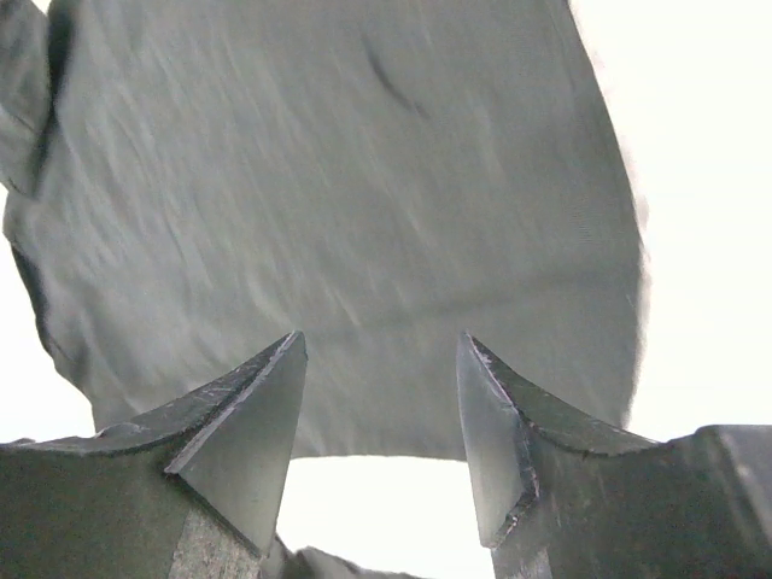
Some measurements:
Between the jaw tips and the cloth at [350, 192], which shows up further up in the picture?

the cloth at [350, 192]

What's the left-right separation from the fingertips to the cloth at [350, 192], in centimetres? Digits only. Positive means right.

-2.3

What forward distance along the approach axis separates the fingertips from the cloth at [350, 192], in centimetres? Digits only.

14.7

